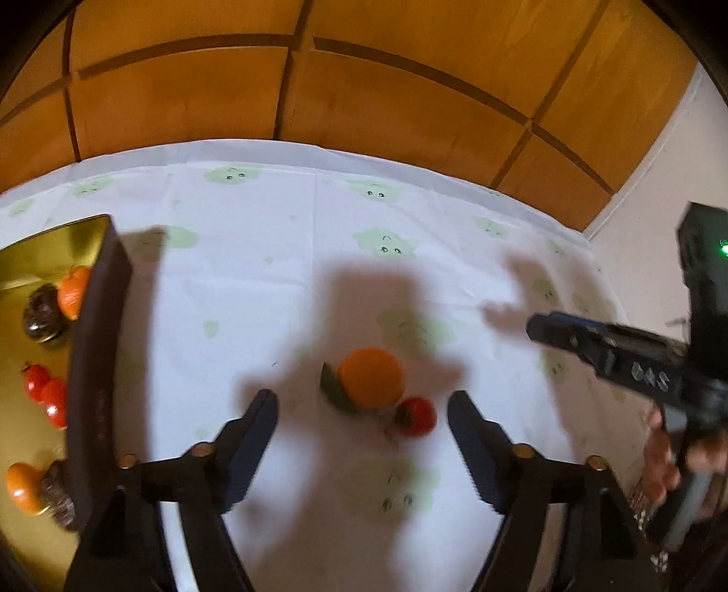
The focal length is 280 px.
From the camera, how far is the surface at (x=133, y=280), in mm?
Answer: 165 millimeters.
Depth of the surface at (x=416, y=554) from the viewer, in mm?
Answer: 129 millimeters.
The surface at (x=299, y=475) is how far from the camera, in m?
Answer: 0.142 meters.
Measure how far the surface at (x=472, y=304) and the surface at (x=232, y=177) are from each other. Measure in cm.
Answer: 29.1 centimeters.
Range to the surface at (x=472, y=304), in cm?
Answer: 26.3 centimeters.
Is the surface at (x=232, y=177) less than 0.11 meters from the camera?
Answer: Nope.
